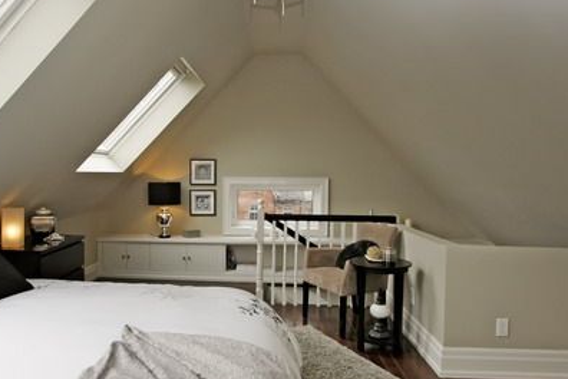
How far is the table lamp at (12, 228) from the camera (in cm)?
388.7
